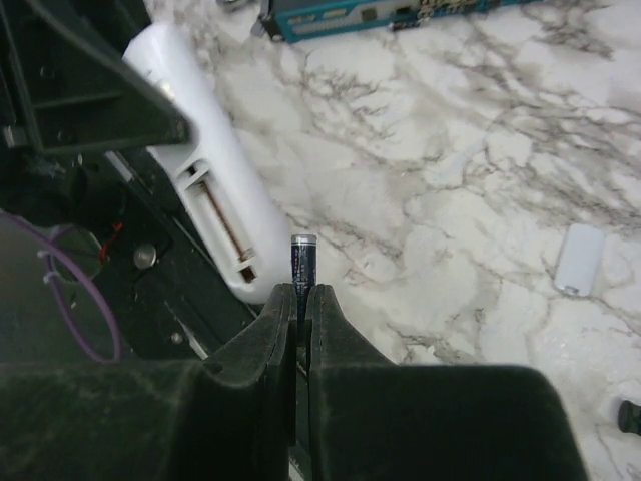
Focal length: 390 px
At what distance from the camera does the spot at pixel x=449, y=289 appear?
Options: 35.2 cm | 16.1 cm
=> 35.2 cm
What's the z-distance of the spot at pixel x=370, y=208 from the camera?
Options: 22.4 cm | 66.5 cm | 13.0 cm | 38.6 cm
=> 38.6 cm
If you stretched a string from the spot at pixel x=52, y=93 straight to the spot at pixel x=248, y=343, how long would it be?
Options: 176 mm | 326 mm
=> 176 mm
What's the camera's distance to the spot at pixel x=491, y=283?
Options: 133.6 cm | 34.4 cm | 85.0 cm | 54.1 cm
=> 34.4 cm
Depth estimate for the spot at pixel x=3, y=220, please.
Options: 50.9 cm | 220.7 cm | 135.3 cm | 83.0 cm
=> 50.9 cm
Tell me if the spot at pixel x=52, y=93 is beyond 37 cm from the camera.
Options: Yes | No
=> No
